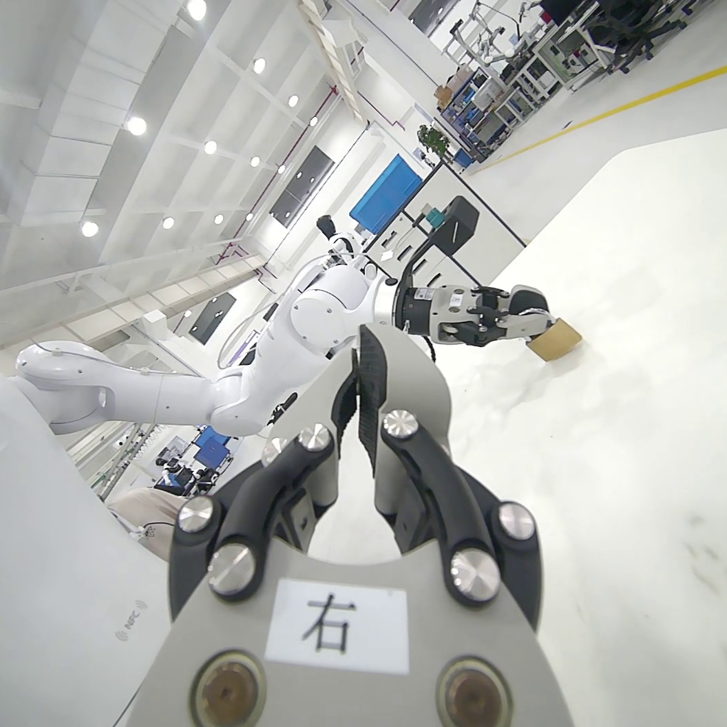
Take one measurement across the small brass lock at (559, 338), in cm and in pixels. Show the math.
Actual span ≈ 4.3 cm
Edges: (539, 356), (572, 328)
Apparent span = √((572 - 539)² + (356 - 328)²) = 43 px
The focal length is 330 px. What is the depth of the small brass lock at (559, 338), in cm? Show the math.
Distance from the camera = focal length × actual span / apparent span = 330 × 4.3 / 43 = 33.0 cm
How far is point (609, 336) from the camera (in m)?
0.308
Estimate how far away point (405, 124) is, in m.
5.358
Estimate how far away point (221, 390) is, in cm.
53.4
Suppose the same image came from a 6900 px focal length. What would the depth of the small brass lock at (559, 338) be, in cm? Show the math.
Distance from the camera = focal length × actual span / apparent span = 6900 × 4.3 / 43 = 690.0 cm
